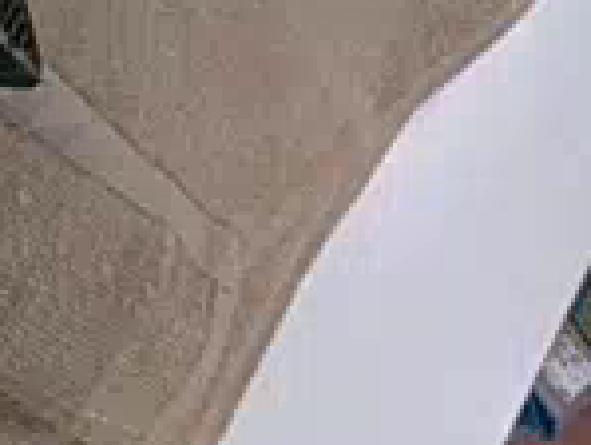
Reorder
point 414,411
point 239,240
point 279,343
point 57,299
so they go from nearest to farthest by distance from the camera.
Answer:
point 57,299 → point 239,240 → point 279,343 → point 414,411

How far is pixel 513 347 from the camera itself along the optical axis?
0.45 m

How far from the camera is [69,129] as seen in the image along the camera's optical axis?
23.3 centimetres

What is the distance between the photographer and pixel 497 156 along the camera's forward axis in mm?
415

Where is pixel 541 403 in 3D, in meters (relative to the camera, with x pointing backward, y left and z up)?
(-1.974, -0.583, -0.428)

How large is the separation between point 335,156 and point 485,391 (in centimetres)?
19.7

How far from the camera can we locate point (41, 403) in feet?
0.76

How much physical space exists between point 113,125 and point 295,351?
5.30 inches

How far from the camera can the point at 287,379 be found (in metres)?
0.34

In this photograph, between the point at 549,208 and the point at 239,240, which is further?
the point at 549,208

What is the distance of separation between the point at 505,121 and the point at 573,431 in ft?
7.21

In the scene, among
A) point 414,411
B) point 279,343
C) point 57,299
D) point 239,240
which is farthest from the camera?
point 414,411

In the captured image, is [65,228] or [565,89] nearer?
[65,228]

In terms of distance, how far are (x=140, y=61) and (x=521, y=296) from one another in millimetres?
268

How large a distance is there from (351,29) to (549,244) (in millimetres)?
215

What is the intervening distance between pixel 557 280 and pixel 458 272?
0.297 ft

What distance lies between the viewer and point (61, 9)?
23.8cm

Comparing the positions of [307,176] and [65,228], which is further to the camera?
[307,176]

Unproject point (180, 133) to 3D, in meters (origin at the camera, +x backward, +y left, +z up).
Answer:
(-0.265, 0.034, 0.026)

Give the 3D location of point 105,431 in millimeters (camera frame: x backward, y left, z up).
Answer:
(-246, 53, -59)

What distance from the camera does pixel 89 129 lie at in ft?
0.78

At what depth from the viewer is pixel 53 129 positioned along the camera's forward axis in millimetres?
229

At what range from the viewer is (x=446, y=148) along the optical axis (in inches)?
15.27
